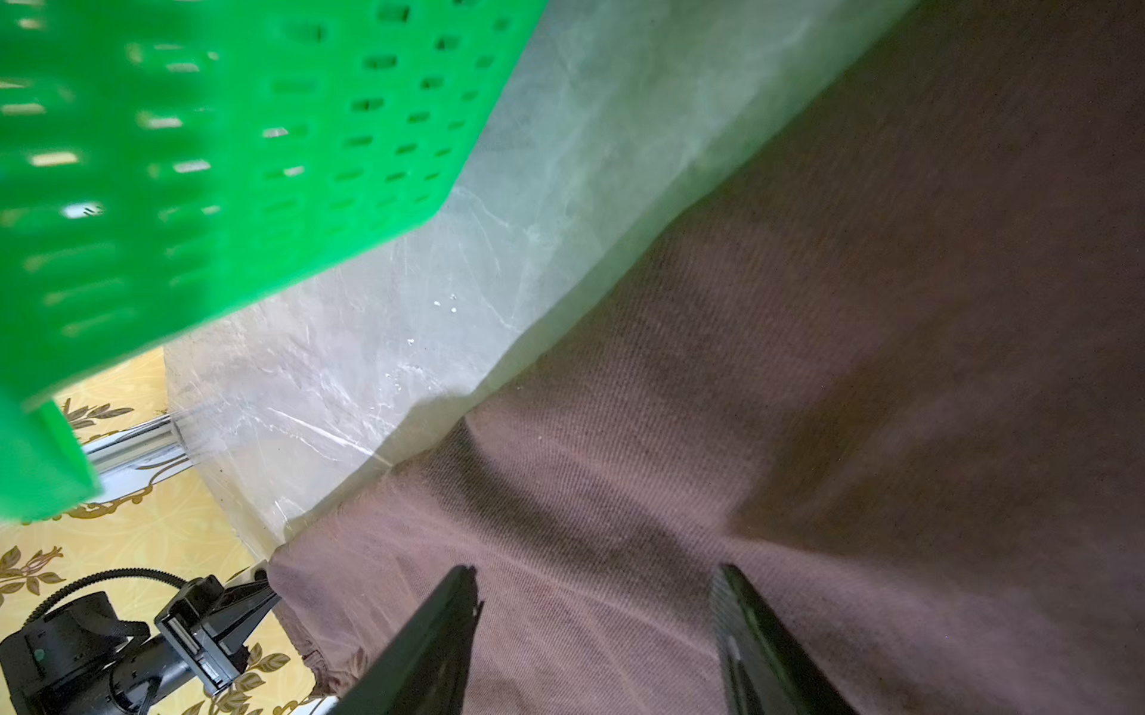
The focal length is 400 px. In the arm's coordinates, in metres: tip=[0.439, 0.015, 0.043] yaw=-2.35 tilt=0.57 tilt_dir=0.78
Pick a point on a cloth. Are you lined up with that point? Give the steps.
Cloth: at (805, 371)
Where the gripper would land: (630, 508)
Error right in the image ≈ 0.034 m
Error up in the image ≈ 0.050 m
Image right, in the arm's axes = (cos(yaw), sin(yaw)) = (cos(-2.35), sin(-2.35)) = (-0.703, -0.711)
Image up, in the arm's axes = (-sin(yaw), cos(yaw)) = (0.711, -0.703)
Move = error right × image right + error up × image up = 0.034 × (-0.703, -0.711) + 0.050 × (0.711, -0.703) = (0.012, -0.059) m
Target = tip + move = (0.439, 0.015) + (0.012, -0.059) = (0.451, -0.044) m
Distance to move = √(0.012² + (-0.059)²) = 0.060 m
Lined up (within 0.02 m)? 0.060 ≥ 0.02, so no
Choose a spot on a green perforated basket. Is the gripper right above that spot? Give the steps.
Green perforated basket: at (185, 155)
Where the gripper would land: (630, 508)
Error right in the image ≈ -0.040 m
Error up in the image ≈ 0.087 m
Image right, in the arm's axes = (cos(yaw), sin(yaw)) = (cos(-2.35), sin(-2.35)) = (-0.703, -0.711)
Image up, in the arm's axes = (-sin(yaw), cos(yaw)) = (0.711, -0.703)
Move = error right × image right + error up × image up = -0.040 × (-0.703, -0.711) + 0.087 × (0.711, -0.703) = (0.090, -0.033) m
Target = tip + move = (0.439, 0.015) + (0.090, -0.033) = (0.529, -0.018) m
Distance to move = √(0.090² + (-0.033)²) = 0.096 m
Lined up (within 0.02 m)? 0.096 ≥ 0.02, so no
